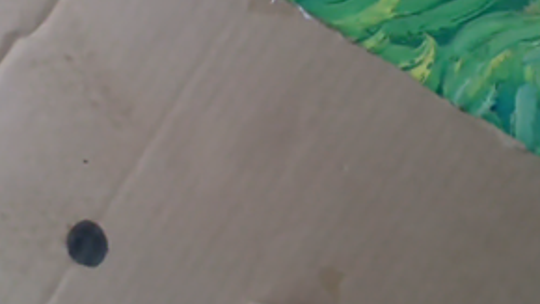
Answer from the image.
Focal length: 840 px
Q1. How far back from the lens is the surface at [47, 172]?
Options: 9.3 inches | 16.3 inches | 28.9 inches | 5.2 inches
A1. 16.3 inches

Q2. Not the pixel distance, the real one: how far is the surface at [276, 189] from the surface at [354, 178]?
Options: 1.5 inches | 3.0 inches
A2. 1.5 inches

Q3. How far does the camera sit from the surface at [282, 209]?
Options: 16.4 inches | 11.1 inches | 24.2 inches | 7.5 inches
A3. 16.4 inches

Q4. Estimate the camera's range to the surface at [354, 178].
Options: 32.6 inches | 16.4 inches
A4. 16.4 inches

Q5. Along the viewing direction, how far away is the surface at [295, 153]?
Options: 16.3 inches | 10.2 inches
A5. 16.3 inches

Q6. Estimate how far from the lens the surface at [535, 291] is.
Options: 16.4 inches | 7.6 inches
A6. 16.4 inches

Q7. Let me know the depth of the surface at [276, 189].
Options: 8.5 inches | 16.4 inches
A7. 16.4 inches

